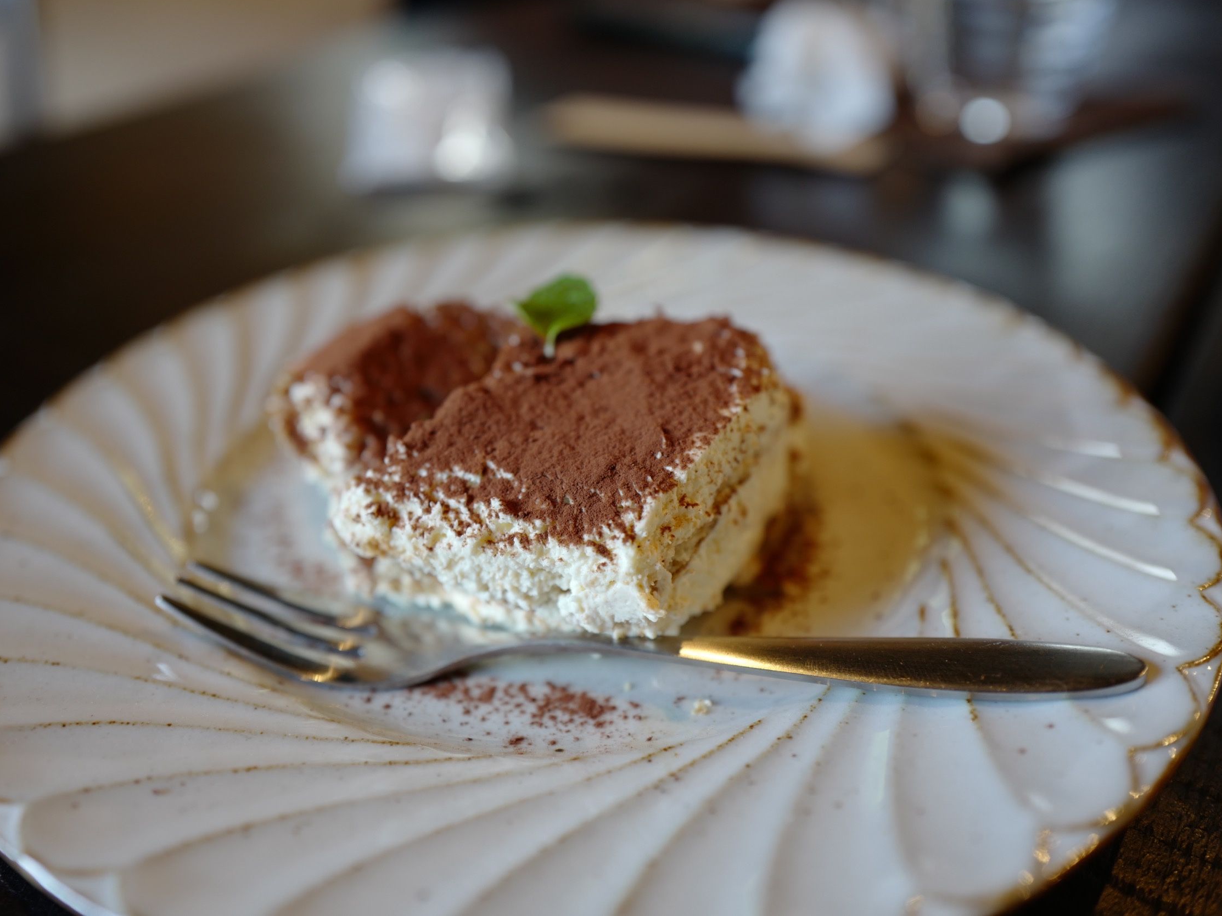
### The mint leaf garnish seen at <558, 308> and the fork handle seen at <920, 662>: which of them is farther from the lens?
the mint leaf garnish

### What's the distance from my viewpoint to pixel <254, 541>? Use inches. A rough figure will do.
10 in

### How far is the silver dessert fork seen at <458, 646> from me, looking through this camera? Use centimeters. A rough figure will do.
22 cm

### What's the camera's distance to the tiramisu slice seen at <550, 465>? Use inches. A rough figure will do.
8 in

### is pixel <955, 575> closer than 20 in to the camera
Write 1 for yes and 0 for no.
1

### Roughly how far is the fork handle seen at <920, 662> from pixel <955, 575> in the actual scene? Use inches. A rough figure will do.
1 in

